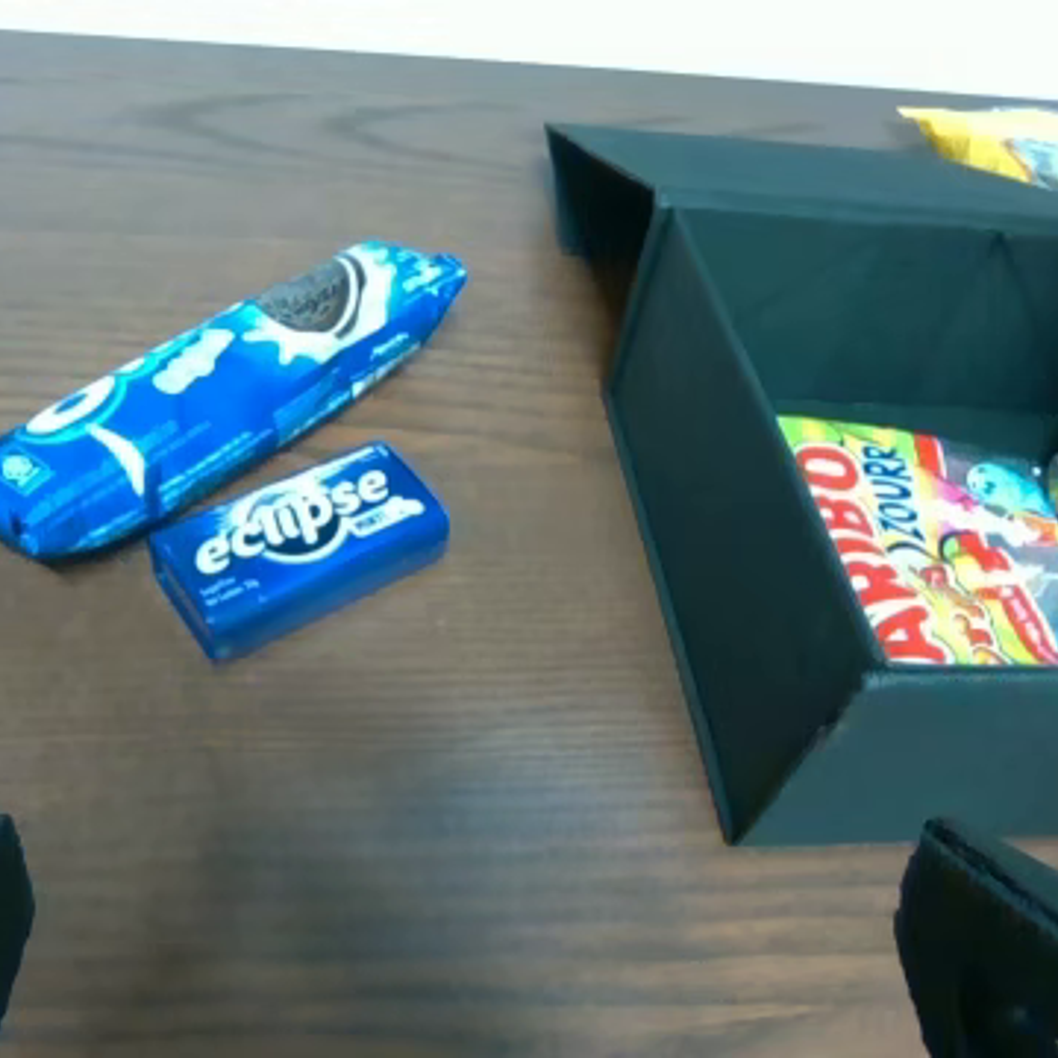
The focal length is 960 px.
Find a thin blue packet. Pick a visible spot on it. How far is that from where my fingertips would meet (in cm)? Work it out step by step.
Where the fingertips would meet: pixel (446, 869), depth ≈ 9.5 cm
Thin blue packet: pixel (218, 398), depth ≈ 28.1 cm
Forward = object depth - fingertip depth = 28.1 - 9.5 = 18.6 cm
Right of the fingertips ≈ -6.9 cm
Down from the fingertips ≈ -7.3 cm
Total distance = sqrt(forward^2 + right^2 + down^2) = sqrt(18.6^2 + (-6.9)^2 + (-7.3)^2) = 21.1 cm
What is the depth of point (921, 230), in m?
0.32
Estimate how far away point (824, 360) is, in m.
0.35
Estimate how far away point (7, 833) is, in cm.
9.4
